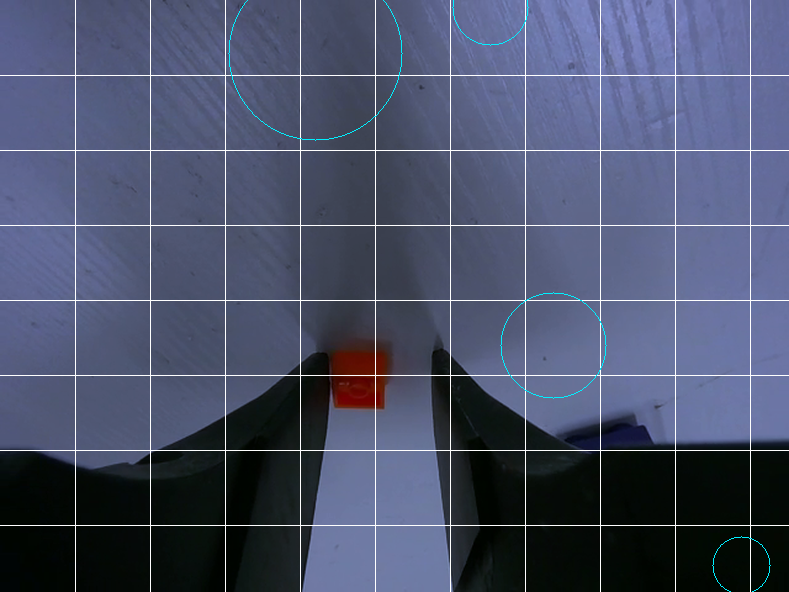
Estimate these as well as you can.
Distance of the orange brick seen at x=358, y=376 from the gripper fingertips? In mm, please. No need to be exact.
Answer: 9
